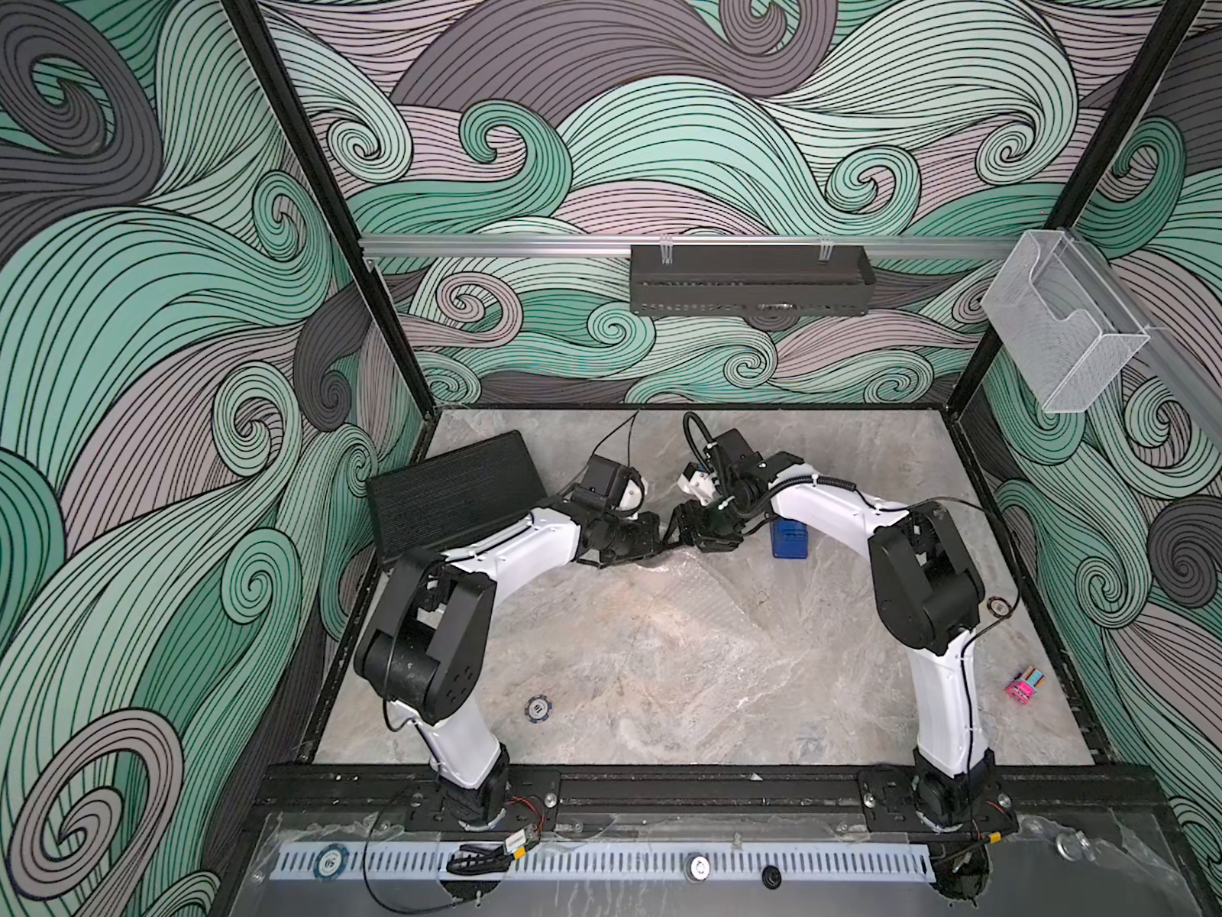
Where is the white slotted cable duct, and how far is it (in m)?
(287, 863), 0.706 m
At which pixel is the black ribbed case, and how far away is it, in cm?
(416, 510), 99.6 cm
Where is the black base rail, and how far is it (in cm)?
(406, 792), 74.9 cm
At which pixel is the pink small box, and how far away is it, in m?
(1022, 688), 0.821 m
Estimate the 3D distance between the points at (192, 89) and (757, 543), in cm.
101.5
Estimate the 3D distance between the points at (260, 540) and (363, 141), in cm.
61.6
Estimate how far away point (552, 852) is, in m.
0.71
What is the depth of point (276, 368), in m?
0.80
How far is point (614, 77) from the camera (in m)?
0.80
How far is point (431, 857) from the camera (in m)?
0.71
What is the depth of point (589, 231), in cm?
97.7
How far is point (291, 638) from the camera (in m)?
0.83
